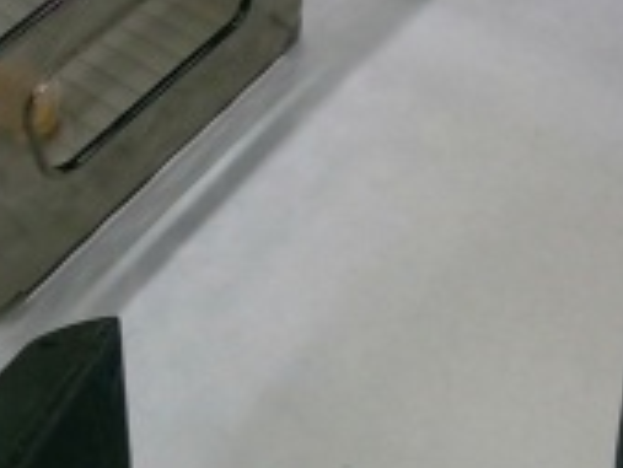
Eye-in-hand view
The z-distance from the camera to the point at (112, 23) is 20 cm.
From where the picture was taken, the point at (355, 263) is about 23 cm away.
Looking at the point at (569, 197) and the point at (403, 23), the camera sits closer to the point at (569, 197).
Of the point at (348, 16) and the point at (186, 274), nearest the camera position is the point at (186, 274).
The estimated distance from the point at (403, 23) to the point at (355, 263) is 10 cm.
